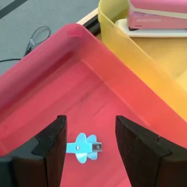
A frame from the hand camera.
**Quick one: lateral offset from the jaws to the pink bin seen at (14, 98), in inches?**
Left by 3.9 inches.

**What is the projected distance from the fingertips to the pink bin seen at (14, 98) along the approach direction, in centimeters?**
12.0 centimeters.

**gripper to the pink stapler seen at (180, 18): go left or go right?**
Right.

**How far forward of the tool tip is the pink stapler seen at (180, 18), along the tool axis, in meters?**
0.146 meters.

